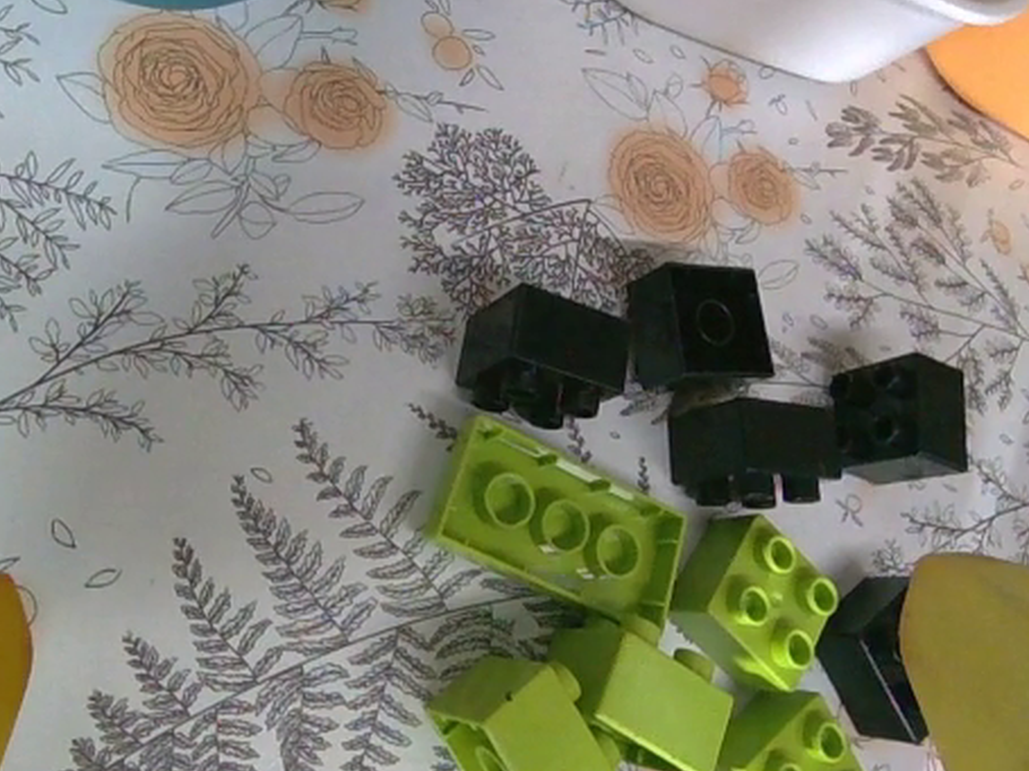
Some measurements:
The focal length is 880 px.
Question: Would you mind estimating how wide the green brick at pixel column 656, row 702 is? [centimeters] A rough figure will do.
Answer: 2 cm

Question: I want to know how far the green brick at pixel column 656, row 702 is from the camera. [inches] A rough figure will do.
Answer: 7 in

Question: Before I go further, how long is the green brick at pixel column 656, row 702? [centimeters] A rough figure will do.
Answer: 4 cm

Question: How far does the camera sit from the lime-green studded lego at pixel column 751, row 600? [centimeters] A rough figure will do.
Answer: 22 cm

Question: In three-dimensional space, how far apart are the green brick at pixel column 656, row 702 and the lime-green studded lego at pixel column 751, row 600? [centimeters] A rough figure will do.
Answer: 5 cm

